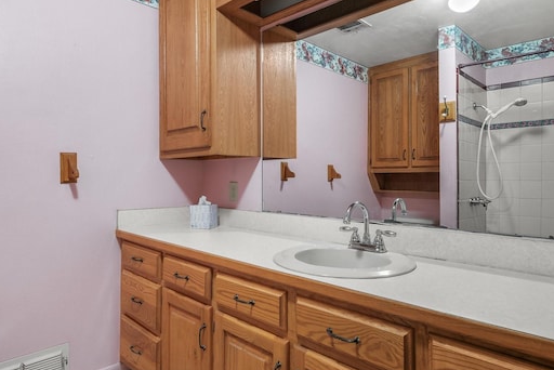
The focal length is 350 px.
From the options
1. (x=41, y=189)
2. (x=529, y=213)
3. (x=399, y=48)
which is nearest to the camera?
(x=529, y=213)

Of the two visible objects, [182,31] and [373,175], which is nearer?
[373,175]

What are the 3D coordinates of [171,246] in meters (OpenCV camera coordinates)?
(-0.48, 0.28, 1.60)

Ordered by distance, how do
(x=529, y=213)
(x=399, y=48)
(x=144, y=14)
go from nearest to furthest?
(x=529, y=213) < (x=399, y=48) < (x=144, y=14)

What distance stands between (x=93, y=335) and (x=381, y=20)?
2188 mm

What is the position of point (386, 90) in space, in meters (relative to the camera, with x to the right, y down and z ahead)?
(0.48, -0.41, 1.53)

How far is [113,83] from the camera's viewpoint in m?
2.02

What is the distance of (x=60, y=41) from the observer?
1.82 m

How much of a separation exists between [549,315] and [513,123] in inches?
26.2

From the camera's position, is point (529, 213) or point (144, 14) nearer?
point (529, 213)

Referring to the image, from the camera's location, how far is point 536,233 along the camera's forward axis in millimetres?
1142

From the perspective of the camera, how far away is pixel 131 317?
1.96m

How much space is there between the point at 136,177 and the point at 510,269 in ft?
6.25

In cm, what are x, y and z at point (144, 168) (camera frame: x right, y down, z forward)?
(-82, -10, 217)

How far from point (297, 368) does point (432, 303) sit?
497 mm

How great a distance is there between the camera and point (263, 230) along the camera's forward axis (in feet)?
6.53

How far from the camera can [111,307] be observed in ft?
6.67

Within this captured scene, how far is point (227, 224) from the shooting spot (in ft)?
7.25

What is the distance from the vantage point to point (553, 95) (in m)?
1.12

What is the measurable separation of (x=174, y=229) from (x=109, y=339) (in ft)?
2.39

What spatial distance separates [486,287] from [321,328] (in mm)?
466

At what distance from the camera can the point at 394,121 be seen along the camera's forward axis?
4.95 feet

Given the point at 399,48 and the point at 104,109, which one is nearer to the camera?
the point at 399,48
